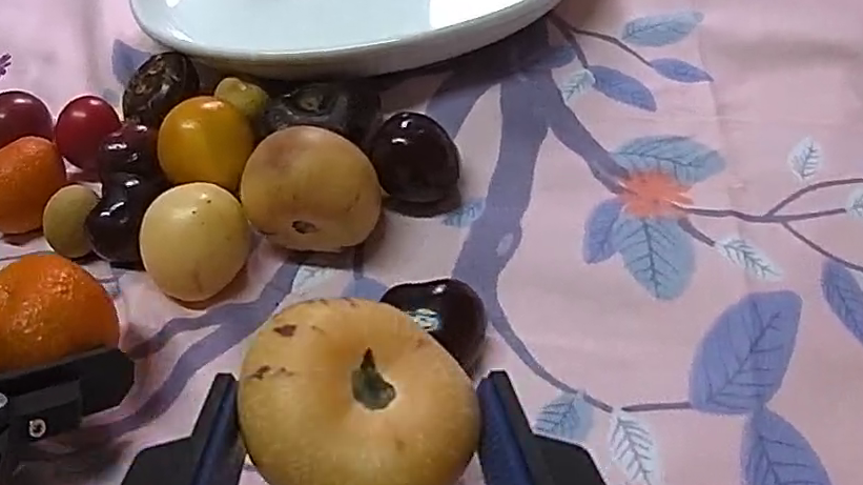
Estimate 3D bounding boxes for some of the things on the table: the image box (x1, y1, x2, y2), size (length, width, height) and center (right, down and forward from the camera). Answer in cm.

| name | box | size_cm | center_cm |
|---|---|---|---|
| pale yellow plum | [139, 182, 251, 303] | [3.6, 2.7, 2.9] | [-7.6, 0.3, 20.2] |

